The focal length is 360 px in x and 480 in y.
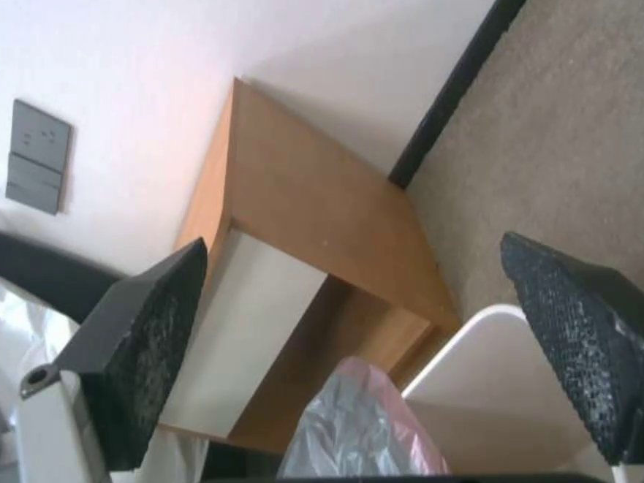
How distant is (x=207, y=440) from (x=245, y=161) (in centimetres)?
46.0

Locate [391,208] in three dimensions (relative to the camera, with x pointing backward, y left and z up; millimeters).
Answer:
(-750, -147, 52)

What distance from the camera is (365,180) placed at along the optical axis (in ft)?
2.49

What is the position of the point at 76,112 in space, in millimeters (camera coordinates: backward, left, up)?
(-670, 468, 184)

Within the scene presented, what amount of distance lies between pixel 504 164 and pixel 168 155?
65.9 centimetres

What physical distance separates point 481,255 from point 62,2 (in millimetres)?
784

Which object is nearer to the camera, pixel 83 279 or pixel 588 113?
pixel 588 113

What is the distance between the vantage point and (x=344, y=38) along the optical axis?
0.68 m

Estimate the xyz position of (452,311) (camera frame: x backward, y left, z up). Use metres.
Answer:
(-0.641, -0.237, -0.095)

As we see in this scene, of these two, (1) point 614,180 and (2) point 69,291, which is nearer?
(1) point 614,180

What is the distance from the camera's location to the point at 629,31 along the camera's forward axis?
51.2 cm

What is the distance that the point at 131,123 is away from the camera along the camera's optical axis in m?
0.69

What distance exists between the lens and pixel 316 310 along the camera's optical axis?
0.94 meters

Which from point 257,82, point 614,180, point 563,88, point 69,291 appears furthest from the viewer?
point 69,291

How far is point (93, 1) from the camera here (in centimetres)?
58.6

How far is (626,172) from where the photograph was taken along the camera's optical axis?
0.47 meters

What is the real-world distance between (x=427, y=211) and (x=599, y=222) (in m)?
0.33

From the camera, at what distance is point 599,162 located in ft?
1.65

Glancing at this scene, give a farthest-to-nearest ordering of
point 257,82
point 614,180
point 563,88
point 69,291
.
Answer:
point 69,291 → point 257,82 → point 563,88 → point 614,180

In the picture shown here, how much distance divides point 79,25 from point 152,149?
0.20 m

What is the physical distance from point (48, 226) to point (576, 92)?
104.4 centimetres

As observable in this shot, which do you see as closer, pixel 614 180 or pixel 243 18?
pixel 614 180

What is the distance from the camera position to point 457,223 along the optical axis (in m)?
0.70
